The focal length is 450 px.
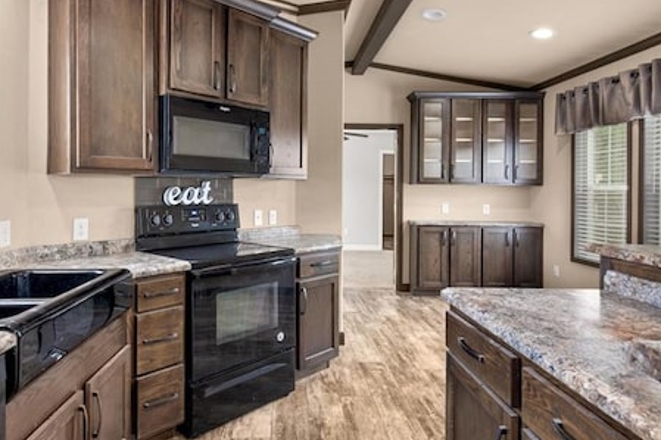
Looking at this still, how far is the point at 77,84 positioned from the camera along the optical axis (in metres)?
2.01

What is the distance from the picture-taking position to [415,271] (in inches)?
218

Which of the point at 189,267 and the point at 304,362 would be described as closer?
the point at 189,267

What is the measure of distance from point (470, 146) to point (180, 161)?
403 cm

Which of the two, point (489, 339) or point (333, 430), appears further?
point (333, 430)

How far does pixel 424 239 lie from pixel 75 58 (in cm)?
430

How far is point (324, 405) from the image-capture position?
277cm

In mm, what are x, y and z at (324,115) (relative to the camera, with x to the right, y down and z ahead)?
(-56, -864, 3641)

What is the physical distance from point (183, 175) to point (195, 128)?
29 centimetres

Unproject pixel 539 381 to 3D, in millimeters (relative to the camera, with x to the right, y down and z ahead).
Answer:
(499, 386, 1162)

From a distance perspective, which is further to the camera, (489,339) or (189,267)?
(189,267)

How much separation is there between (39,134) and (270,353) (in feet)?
5.68

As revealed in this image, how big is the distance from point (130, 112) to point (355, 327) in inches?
114

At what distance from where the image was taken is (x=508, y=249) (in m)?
5.54

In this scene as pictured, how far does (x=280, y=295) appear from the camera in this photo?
2.68 m

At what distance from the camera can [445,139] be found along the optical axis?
5.46m

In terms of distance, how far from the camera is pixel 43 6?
2122 millimetres

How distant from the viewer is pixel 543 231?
5612mm

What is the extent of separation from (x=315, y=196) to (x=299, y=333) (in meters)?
1.16

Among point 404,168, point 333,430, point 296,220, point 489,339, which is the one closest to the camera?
point 489,339

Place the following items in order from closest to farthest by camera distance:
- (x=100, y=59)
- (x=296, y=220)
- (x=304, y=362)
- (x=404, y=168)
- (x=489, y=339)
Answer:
(x=489, y=339) < (x=100, y=59) < (x=304, y=362) < (x=296, y=220) < (x=404, y=168)

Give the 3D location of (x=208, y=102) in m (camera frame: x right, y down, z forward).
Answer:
(-0.70, -0.67, 2.47)

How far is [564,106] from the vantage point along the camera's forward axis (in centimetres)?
510
